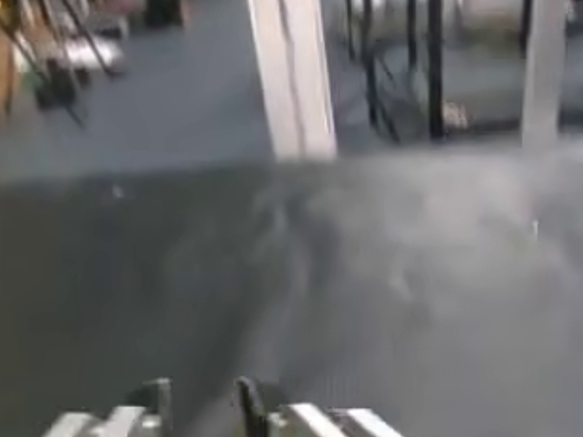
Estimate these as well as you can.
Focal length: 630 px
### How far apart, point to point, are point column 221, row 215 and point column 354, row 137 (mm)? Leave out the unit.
2101

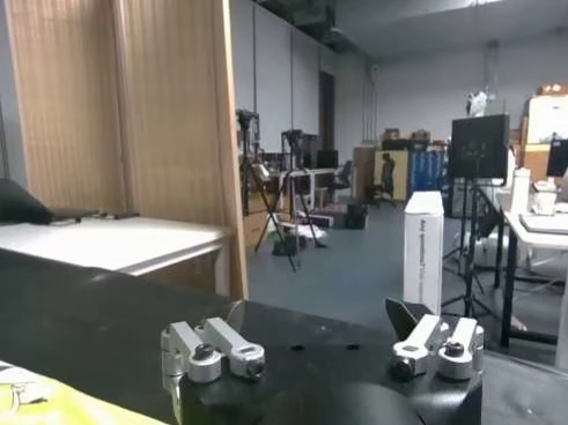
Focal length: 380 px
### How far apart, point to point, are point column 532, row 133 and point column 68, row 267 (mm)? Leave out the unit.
7077

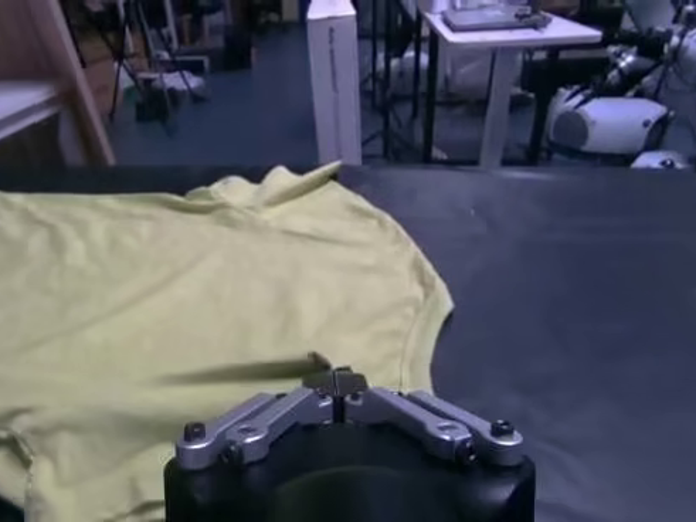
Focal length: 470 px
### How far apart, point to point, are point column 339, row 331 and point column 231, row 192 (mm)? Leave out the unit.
245

